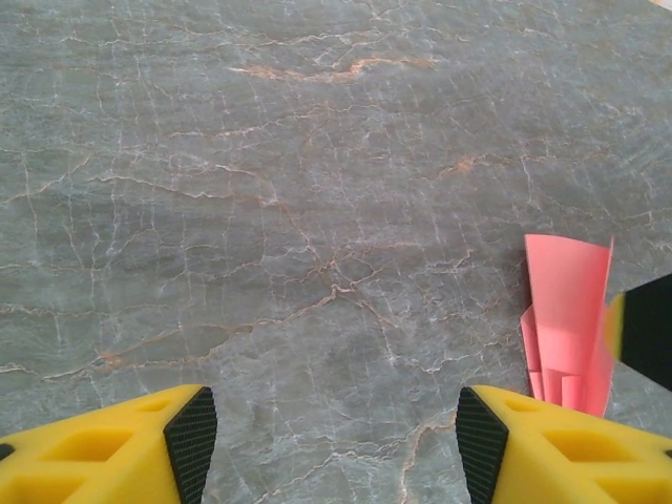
closest to lens, pixel [112, 302] or pixel [488, 348]: Pixel [112, 302]
camera depth of pixel [42, 449]: 6.4 cm
est. distance pixel [618, 228] to pixel [112, 302]: 38.9 cm
distance between pixel [475, 373] and pixel [505, 441]: 20.2 cm
further back: pixel [618, 228] or pixel [384, 375]: Pixel [618, 228]
pixel [505, 441] depth: 7.0 cm
range to pixel [475, 373]: 25.8 cm
distance between pixel [488, 348] and pixel [384, 375]: 7.8 cm
